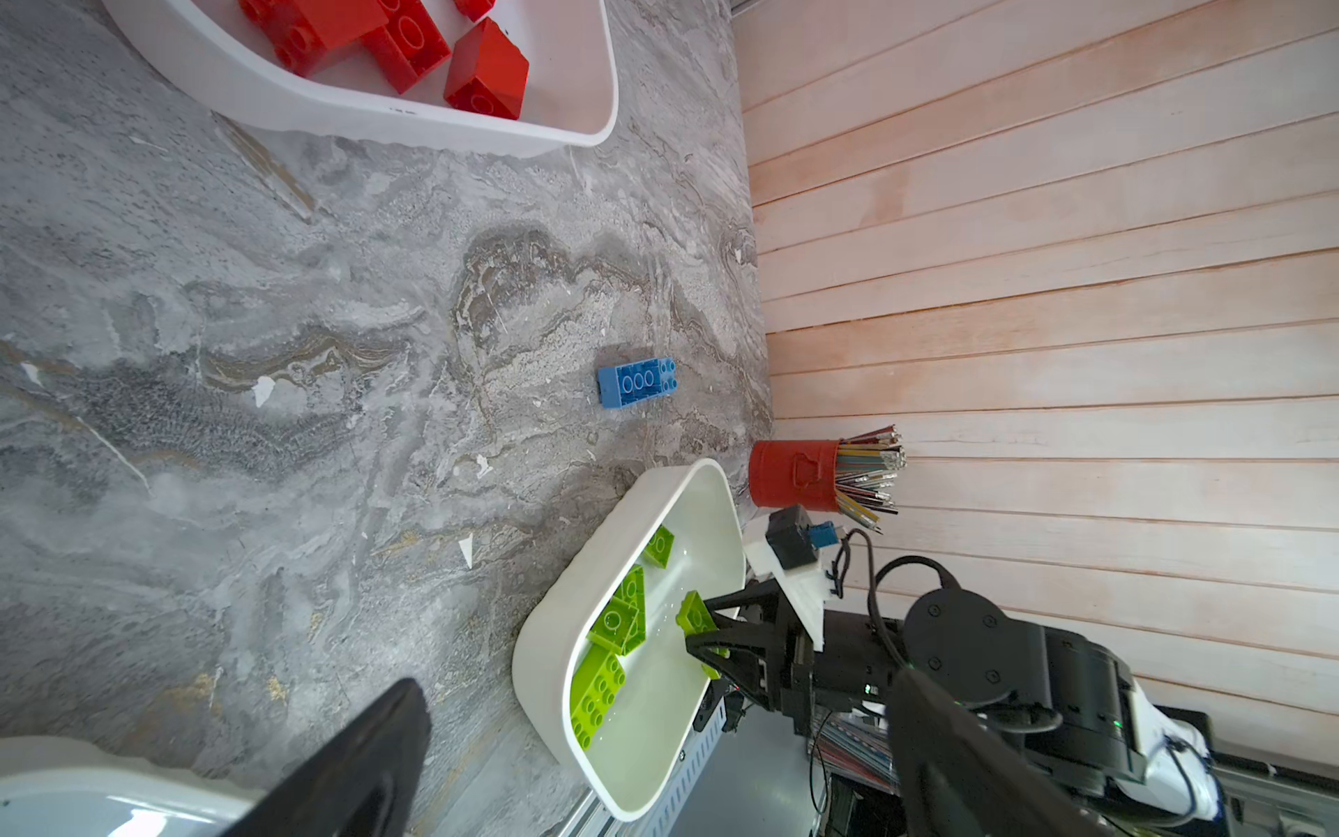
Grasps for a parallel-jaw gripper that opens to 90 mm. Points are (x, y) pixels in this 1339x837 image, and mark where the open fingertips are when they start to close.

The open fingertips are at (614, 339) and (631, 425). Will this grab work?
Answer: Yes

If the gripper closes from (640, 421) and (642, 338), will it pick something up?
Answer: Yes

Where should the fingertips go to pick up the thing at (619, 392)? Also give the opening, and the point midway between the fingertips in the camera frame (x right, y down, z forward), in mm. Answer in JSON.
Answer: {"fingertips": [[629, 349], [637, 411]], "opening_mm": 52, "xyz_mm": [-19, -43, 424]}

